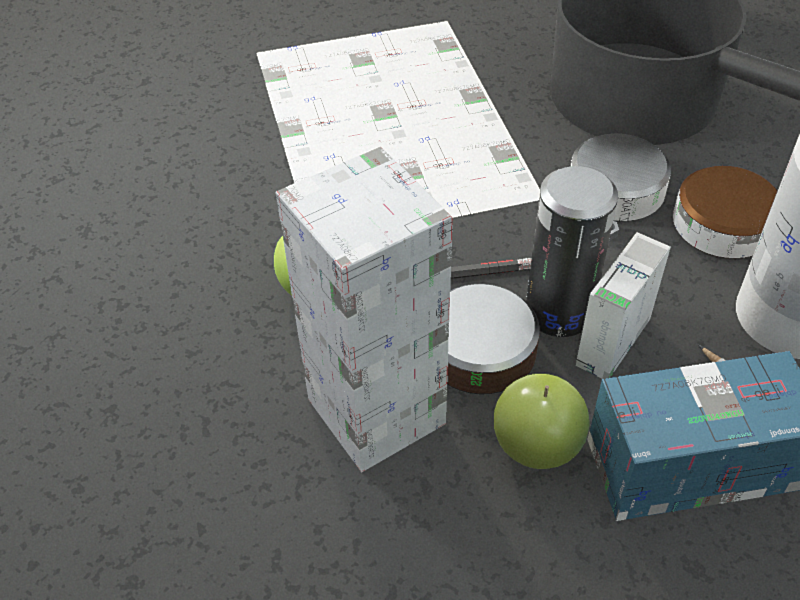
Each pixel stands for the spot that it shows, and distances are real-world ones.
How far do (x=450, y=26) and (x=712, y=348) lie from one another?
19.06 inches

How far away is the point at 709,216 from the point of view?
0.76m

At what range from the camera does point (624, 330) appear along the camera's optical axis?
0.66 m

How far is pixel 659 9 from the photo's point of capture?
943 mm

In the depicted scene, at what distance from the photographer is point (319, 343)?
595 mm

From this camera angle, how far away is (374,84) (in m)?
0.94

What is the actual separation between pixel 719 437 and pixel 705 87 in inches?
15.32

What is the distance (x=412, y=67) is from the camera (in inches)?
37.90

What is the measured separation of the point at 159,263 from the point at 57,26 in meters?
0.40

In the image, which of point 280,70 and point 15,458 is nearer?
point 15,458

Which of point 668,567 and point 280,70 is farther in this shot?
point 280,70

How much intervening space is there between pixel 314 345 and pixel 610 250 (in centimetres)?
30.1

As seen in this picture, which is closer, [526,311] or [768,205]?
[526,311]

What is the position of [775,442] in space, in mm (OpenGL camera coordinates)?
(232, -88, -575)

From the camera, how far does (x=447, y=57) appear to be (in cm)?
97.3

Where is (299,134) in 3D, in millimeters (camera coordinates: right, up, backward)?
(-96, 159, -894)

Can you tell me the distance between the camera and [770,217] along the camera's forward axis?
0.67m
